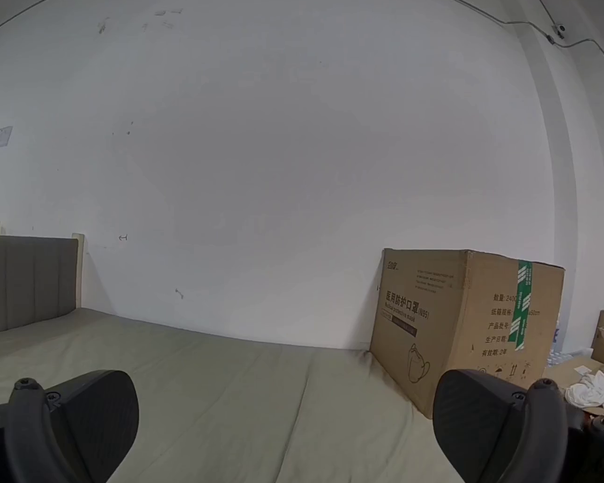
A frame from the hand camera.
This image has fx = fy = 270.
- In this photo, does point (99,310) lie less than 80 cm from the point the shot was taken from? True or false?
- false
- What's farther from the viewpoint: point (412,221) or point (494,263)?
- point (412,221)
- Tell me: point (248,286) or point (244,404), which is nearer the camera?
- point (244,404)
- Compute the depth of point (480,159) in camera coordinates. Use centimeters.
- around 129.1 cm
